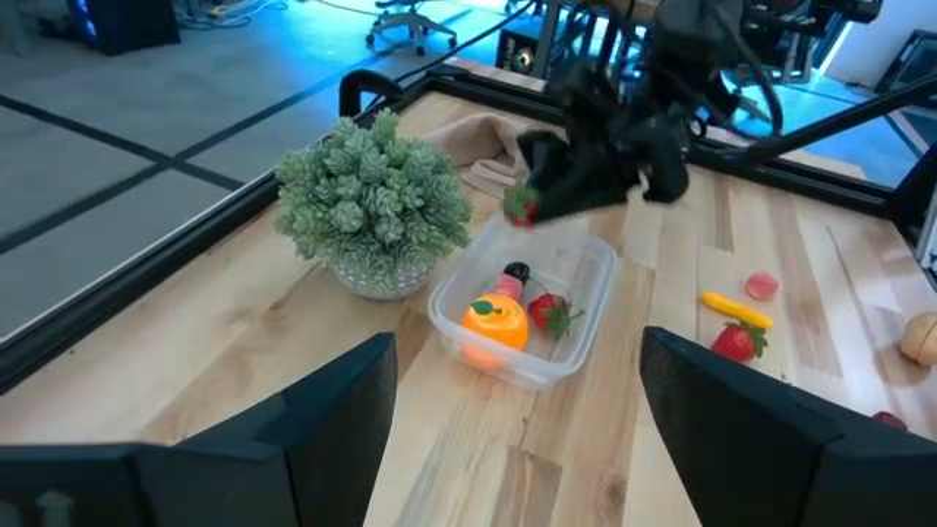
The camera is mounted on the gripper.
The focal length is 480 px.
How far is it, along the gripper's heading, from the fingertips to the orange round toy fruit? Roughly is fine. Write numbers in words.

twenty-three centimetres

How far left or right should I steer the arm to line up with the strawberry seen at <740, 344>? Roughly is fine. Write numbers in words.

right: twenty-two centimetres

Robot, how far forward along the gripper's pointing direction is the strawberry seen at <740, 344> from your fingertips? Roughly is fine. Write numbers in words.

twenty-six centimetres

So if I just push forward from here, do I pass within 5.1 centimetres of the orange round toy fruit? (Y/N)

N

